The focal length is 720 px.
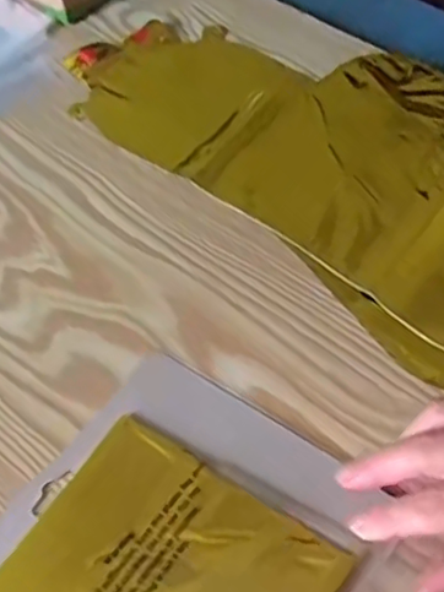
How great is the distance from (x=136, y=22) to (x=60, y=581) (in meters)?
0.444

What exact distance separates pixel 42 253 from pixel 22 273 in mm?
19

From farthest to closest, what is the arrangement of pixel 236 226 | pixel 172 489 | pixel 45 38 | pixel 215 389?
pixel 45 38 → pixel 236 226 → pixel 215 389 → pixel 172 489

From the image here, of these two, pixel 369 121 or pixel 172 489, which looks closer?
pixel 172 489

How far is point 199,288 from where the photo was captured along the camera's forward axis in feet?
1.420

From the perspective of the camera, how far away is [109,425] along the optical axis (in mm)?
381

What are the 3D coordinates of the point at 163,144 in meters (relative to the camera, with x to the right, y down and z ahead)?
(-0.040, -0.104, 0.508)

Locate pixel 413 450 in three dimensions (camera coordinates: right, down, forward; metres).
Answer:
(0.083, 0.067, 0.308)

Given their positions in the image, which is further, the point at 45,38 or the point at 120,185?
the point at 45,38

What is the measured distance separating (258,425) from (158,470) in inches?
2.23

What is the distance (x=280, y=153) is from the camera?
494 millimetres

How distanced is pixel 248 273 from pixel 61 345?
0.118m

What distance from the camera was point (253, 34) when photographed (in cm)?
57.8

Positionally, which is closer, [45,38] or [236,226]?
[236,226]

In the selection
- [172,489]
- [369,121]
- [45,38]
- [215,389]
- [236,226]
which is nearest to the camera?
[172,489]

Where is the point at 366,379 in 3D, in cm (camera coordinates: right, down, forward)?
(7.8, 4.6, 39.1)

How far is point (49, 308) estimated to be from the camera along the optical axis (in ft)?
1.407

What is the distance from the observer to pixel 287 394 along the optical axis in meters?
0.387

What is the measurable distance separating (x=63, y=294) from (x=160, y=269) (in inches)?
2.37

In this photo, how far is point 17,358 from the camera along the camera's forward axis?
0.410 metres

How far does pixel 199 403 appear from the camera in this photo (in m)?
0.382

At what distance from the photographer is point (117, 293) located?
43.3cm

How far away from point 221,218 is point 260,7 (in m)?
0.235
